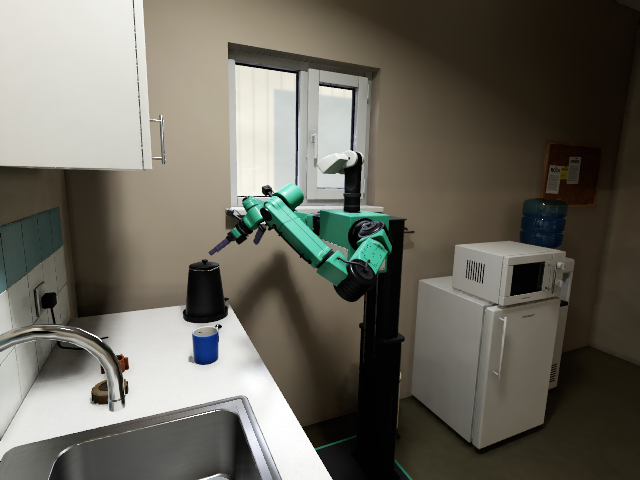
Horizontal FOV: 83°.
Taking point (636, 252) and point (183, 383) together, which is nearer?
point (183, 383)

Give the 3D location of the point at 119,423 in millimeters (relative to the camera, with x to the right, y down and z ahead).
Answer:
(-468, 429, 842)

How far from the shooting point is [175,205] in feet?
5.529

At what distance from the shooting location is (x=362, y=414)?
156.2 centimetres

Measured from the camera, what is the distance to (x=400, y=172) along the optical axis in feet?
7.151

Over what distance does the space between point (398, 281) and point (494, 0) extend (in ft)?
6.712

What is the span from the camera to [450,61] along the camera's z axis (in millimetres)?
2200

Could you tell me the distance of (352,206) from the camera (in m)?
1.304

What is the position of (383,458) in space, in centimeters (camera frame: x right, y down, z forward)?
(26.1, 89.7, 147.8)

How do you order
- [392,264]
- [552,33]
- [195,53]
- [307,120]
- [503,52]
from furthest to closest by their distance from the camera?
[552,33] → [503,52] → [307,120] → [195,53] → [392,264]

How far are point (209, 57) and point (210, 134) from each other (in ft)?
1.115

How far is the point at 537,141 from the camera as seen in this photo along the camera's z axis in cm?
263.5

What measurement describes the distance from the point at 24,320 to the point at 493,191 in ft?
8.559

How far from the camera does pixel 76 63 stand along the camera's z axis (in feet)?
2.523

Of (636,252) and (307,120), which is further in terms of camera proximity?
(636,252)

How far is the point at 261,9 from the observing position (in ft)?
5.584

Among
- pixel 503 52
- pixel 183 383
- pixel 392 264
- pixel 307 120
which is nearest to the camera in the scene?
pixel 183 383

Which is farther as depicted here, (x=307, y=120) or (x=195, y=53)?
(x=307, y=120)

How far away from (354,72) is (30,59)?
1.630m

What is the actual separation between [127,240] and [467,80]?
216.6 cm

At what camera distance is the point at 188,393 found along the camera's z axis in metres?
0.970

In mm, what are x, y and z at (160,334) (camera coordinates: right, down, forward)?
(-586, 347, 1324)

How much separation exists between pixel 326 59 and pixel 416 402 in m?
2.214
